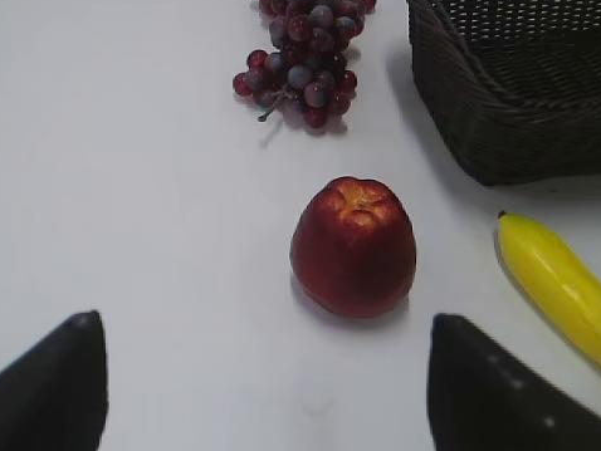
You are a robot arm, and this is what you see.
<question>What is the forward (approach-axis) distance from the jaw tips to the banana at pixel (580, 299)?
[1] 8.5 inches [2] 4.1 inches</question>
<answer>[1] 8.5 inches</answer>
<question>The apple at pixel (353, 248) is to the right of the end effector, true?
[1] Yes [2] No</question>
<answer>[1] Yes</answer>
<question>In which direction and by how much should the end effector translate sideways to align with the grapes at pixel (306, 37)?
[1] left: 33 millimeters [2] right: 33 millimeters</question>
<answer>[2] right: 33 millimeters</answer>
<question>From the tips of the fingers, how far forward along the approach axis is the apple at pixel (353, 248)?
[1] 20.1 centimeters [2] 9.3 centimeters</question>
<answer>[1] 20.1 centimeters</answer>
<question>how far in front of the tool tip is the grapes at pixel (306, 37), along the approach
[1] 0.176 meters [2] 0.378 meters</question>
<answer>[2] 0.378 meters</answer>
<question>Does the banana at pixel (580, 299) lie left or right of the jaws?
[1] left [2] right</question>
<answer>[2] right</answer>
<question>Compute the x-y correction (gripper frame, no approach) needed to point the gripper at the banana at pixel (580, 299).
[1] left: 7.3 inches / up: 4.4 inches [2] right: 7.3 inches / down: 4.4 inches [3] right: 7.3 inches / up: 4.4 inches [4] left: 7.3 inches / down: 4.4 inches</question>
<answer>[2] right: 7.3 inches / down: 4.4 inches</answer>
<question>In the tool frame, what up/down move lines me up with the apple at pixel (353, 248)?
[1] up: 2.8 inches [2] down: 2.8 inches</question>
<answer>[2] down: 2.8 inches</answer>
